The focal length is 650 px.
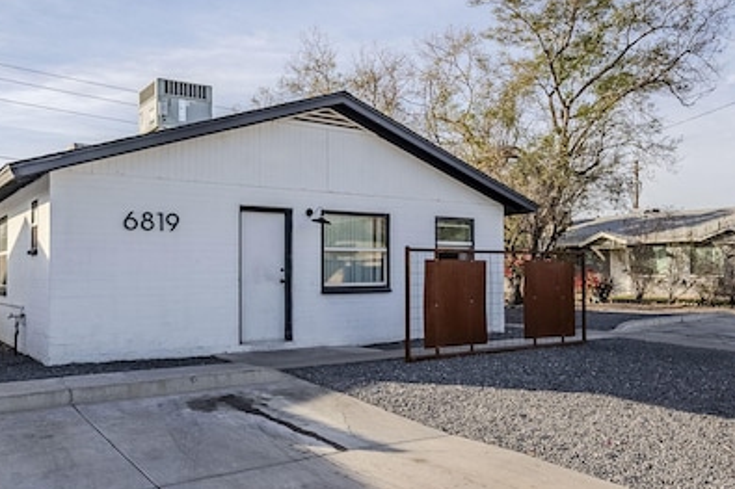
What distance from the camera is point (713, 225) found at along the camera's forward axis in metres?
26.4

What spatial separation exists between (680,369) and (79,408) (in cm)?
733

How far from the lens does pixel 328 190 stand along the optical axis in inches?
406

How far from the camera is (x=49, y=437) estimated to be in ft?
17.5

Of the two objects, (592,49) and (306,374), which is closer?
(306,374)

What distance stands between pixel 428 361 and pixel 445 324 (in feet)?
1.84

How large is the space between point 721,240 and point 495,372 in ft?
69.3

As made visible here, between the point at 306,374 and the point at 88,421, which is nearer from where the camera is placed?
the point at 88,421

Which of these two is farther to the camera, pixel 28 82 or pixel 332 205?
pixel 28 82

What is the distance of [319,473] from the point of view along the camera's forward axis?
450cm

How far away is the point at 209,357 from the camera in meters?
8.93

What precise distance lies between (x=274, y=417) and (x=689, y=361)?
20.9 ft

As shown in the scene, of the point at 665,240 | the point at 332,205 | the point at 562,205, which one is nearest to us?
the point at 332,205

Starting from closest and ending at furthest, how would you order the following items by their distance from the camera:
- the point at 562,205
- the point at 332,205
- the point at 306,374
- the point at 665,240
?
the point at 306,374 < the point at 332,205 < the point at 562,205 < the point at 665,240

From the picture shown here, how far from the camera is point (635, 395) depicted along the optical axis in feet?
23.0

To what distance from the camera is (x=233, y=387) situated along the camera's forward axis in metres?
7.37

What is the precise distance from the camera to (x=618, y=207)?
2317cm

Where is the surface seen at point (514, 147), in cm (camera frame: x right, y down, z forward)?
(514, -338, 2251)

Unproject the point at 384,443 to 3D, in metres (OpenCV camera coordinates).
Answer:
(0.14, 1.60, 5.29)

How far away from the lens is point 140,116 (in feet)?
39.0

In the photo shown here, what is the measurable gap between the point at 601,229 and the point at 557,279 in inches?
823

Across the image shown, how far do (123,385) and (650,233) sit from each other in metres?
24.7

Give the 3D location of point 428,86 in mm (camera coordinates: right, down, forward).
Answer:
(2341, -5993, 24405)
